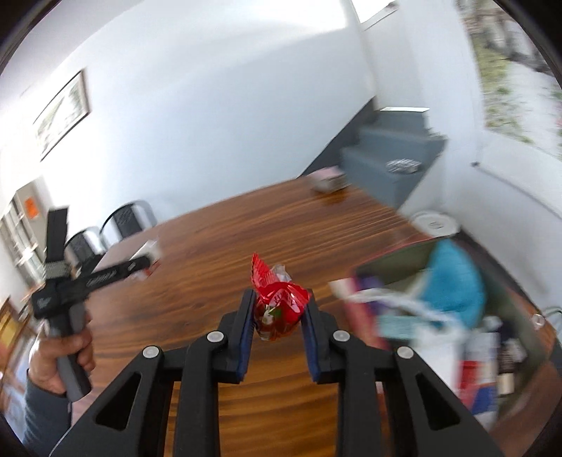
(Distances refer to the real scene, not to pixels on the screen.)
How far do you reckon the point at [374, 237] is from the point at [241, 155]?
166.4 centimetres
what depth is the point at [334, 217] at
48.2 centimetres
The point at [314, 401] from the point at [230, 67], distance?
204.5 centimetres
